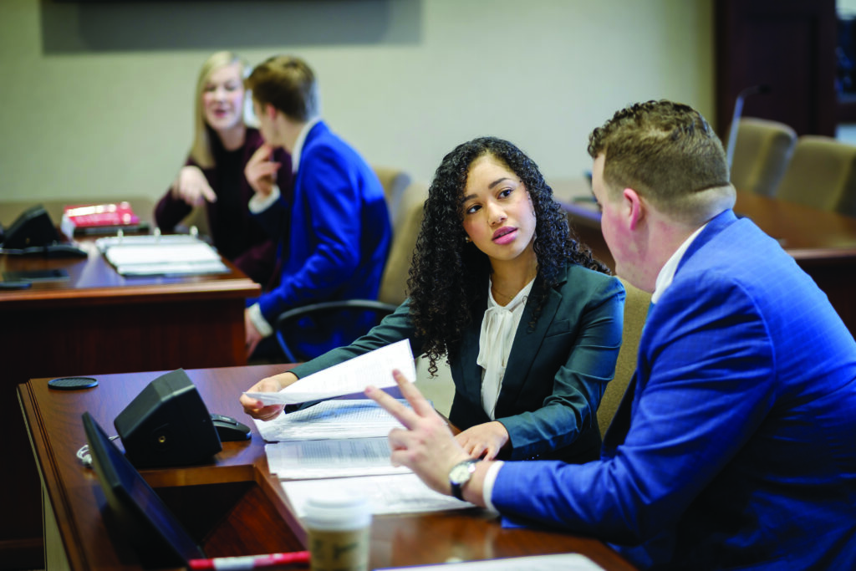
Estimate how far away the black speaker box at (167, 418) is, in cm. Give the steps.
Edge pixels: (161, 375), (199, 464)
Actual size ≈ 16.6 cm
Size in the image = sqrt((199 - 161)^2 + (464 - 375)^2) = 97 px
Focal length ≈ 2000 px
Depth = focal length * actual size / size in the image = 2000 * 16.6 / 97 = 342.3 cm
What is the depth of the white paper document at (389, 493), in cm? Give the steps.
Edge pixels: (295, 512), (466, 502)
Actual size ≈ 28.6 cm
Size in the image = sqrt((466 - 295)^2 + (512 - 502)^2) = 171 px
Depth = focal length * actual size / size in the image = 2000 * 28.6 / 171 = 334.5 cm
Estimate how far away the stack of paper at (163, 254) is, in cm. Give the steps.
Edge pixels: (105, 257), (219, 254)
Actual size ≈ 29.7 cm
Size in the image = sqrt((219 - 105)^2 + (257 - 254)^2) = 114 px
Depth = focal length * actual size / size in the image = 2000 * 29.7 / 114 = 521.1 cm
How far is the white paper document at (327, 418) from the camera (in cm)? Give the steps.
Edge pixels: (255, 424), (393, 417)
Actual size ≈ 25.4 cm
Size in the image = sqrt((393 - 255)^2 + (424 - 417)^2) = 138 px
Depth = focal length * actual size / size in the image = 2000 * 25.4 / 138 = 368.1 cm
